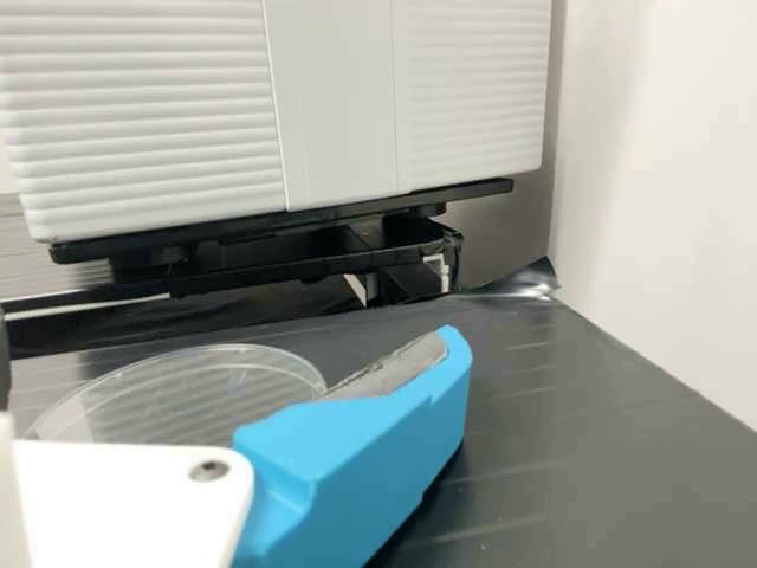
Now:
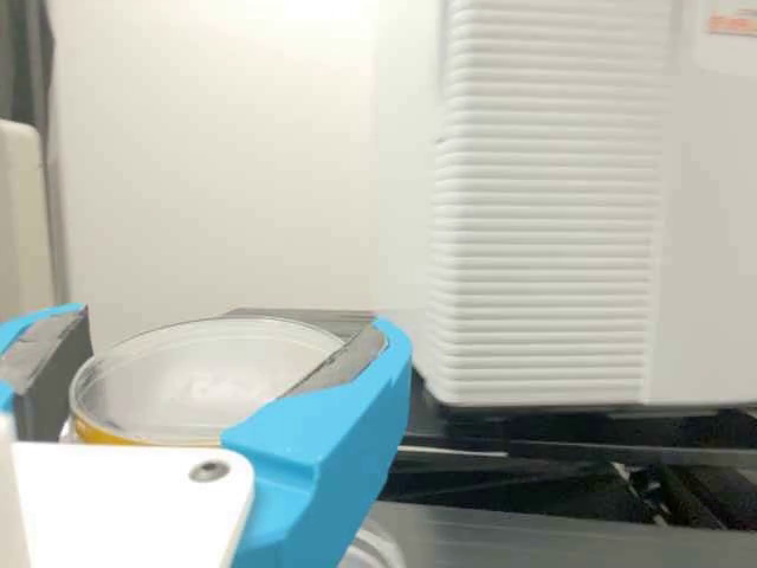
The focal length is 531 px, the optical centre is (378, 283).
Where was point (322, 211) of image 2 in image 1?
out of view
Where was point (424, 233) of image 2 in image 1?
out of view
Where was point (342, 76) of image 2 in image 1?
out of view
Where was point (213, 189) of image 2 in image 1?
out of view
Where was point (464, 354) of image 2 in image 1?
[41, 173]
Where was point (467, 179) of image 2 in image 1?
out of view
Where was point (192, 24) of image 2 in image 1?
out of view
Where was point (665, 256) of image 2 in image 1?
[276, 28]
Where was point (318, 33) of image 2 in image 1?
out of view
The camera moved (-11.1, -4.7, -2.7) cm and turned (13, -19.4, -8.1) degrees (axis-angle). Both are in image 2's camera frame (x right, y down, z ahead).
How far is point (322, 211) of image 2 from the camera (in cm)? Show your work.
Same point in image 1: out of view, so can't triangulate
Depth by eye ≈ 94.7 cm
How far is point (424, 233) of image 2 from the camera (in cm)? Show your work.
Same point in image 1: out of view, so can't triangulate
Depth by eye ≈ 35.9 cm
